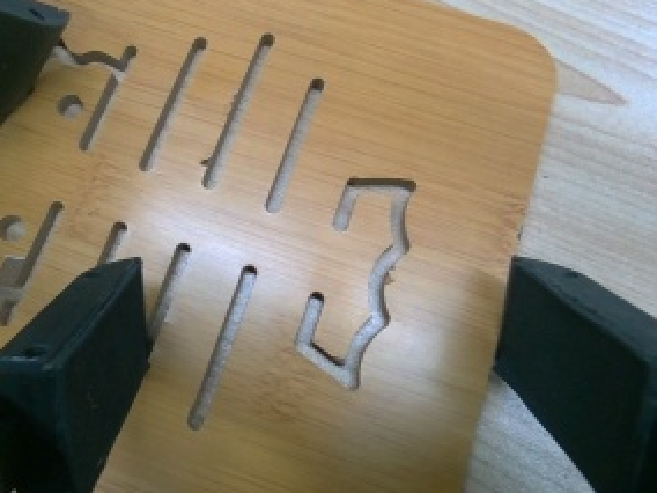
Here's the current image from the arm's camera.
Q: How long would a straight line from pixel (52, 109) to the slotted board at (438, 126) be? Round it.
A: 9 cm or so.
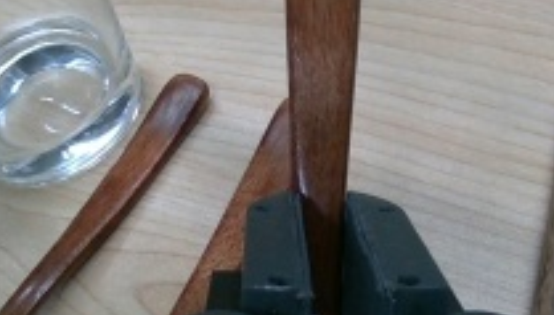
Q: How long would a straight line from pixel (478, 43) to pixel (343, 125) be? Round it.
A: 12 cm or so.
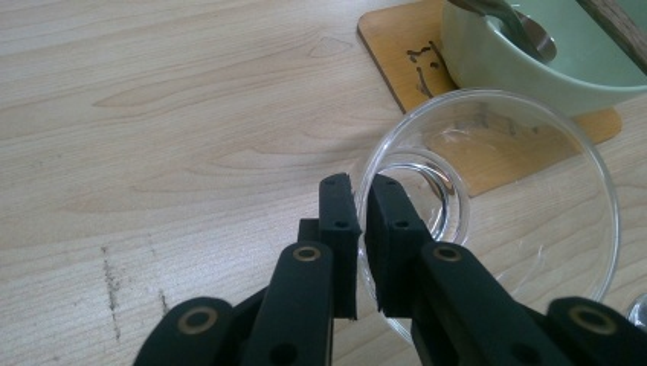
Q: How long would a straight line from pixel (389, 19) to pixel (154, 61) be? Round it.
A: 15 cm or so.
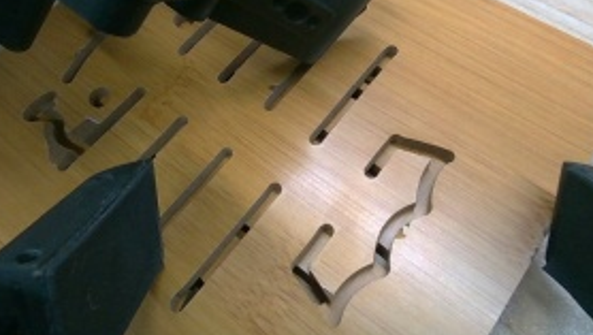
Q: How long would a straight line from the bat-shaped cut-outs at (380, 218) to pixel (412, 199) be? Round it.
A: 1 cm or so.
